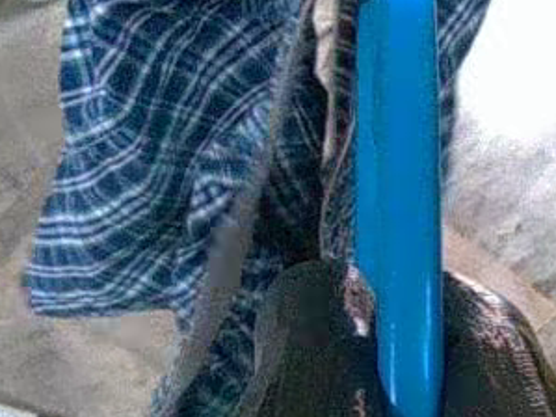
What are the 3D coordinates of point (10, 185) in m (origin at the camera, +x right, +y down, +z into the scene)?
(-0.427, -0.036, 1.257)

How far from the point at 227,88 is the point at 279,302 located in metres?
0.128

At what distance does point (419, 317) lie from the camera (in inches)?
2.81

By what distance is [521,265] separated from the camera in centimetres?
110.4

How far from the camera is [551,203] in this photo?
1.206m

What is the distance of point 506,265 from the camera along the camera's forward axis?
3.626 feet

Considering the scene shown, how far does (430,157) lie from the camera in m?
0.079

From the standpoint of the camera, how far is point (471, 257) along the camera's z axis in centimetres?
111.8

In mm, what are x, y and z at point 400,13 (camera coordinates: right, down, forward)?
(14, -22, 86)

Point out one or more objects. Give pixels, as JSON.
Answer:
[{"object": "shirt", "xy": [181, 51]}, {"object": "blue hanger", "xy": [400, 127]}]

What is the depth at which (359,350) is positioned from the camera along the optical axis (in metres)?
0.071

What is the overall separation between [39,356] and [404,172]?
991 mm

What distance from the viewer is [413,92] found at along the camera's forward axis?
3.23 inches
